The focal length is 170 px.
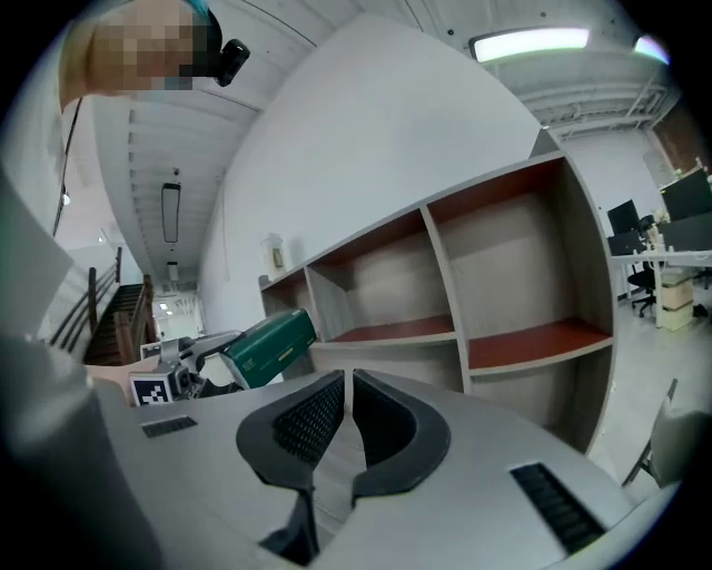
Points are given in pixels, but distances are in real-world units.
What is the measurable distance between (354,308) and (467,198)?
0.40 m

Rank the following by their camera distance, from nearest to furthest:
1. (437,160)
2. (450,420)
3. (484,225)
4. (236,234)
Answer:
(450,420) → (484,225) → (437,160) → (236,234)

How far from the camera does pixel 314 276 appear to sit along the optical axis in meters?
0.43

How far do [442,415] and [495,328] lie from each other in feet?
1.14

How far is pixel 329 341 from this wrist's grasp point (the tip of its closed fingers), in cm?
31.7

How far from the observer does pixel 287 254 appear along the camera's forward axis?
689 millimetres

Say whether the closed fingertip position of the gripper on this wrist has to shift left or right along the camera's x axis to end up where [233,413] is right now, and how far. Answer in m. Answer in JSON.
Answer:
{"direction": "left", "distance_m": 0.043}

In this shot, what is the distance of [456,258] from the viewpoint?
0.33m

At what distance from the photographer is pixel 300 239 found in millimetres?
627

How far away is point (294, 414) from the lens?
60 millimetres

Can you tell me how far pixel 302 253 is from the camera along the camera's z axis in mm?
626

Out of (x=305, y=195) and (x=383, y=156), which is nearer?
(x=383, y=156)

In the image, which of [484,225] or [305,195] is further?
[305,195]

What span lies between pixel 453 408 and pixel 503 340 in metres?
0.31

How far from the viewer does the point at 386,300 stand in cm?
44.0

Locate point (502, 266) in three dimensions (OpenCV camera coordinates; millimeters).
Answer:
(290, -35, 272)

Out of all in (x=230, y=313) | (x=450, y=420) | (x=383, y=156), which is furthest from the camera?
(x=230, y=313)

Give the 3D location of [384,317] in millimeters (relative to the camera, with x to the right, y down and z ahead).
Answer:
(76, 91, 447)

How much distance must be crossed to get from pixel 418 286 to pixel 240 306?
132.0 cm

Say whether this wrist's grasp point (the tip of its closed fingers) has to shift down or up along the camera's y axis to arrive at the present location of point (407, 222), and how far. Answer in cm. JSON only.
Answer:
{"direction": "up", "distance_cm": 16.9}

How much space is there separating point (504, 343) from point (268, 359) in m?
0.41

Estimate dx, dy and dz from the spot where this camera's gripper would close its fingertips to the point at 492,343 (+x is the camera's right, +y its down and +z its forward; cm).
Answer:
(26.5, 5.9, 15.3)

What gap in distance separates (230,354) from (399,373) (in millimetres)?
400

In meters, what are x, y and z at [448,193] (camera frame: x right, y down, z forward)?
(0.139, -0.138, 0.217)

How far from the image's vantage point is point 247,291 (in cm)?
103.7

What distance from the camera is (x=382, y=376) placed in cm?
9.0

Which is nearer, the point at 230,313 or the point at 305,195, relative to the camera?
the point at 305,195
